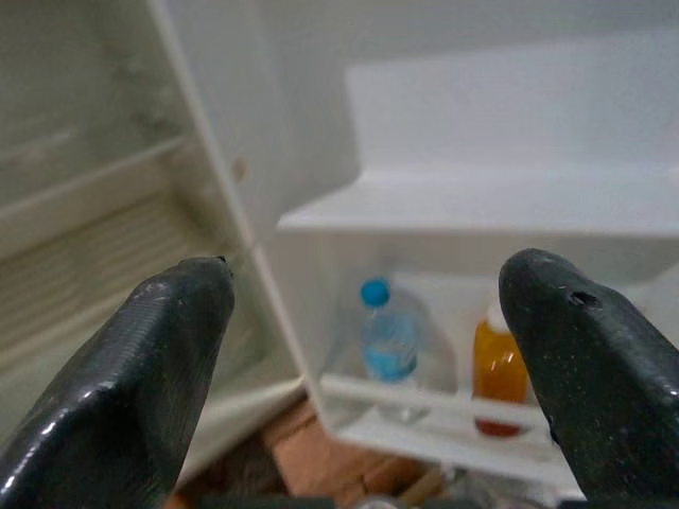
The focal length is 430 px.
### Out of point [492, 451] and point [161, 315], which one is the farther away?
point [492, 451]

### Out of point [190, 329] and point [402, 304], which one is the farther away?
point [402, 304]

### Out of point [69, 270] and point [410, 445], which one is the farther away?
point [69, 270]

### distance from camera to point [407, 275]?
46.7 cm

